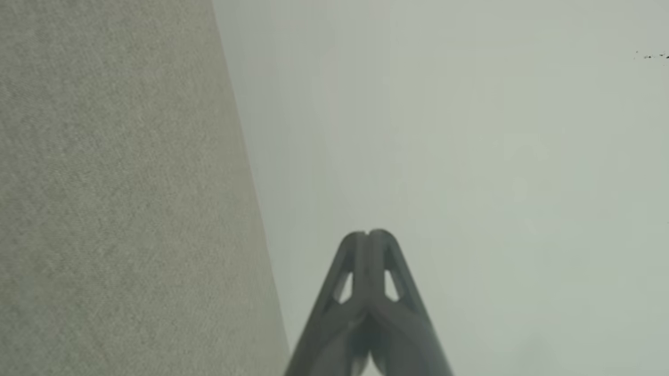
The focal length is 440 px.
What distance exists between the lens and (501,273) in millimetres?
753

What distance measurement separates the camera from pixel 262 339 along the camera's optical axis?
1.325ft

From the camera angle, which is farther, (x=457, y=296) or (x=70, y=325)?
(x=457, y=296)

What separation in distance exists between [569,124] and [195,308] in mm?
546

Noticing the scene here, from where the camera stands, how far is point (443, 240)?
2.387ft

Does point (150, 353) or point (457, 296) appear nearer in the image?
point (150, 353)

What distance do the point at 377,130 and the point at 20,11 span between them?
0.495m

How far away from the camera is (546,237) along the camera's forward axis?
0.698m

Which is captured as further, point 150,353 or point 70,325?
point 150,353

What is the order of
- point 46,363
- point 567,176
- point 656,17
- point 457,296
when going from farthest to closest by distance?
point 457,296 → point 567,176 → point 656,17 → point 46,363

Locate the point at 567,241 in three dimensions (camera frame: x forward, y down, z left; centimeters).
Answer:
(69.9, 9.1, -39.6)

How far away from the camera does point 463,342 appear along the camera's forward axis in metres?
0.866

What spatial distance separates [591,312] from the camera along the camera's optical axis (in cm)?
77.8

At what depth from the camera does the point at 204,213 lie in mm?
300

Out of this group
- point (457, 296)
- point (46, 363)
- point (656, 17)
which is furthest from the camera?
point (457, 296)

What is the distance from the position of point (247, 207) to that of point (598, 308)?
73.2 cm

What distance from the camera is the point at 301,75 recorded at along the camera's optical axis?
23.71 inches

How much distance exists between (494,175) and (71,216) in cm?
57.8

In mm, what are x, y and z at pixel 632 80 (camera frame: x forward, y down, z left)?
(544, -146, -398)

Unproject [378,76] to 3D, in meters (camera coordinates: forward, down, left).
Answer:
(0.589, -0.149, -0.059)

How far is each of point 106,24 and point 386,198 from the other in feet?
1.715

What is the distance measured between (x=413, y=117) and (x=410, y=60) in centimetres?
8.0

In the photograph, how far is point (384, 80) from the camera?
59.1 centimetres
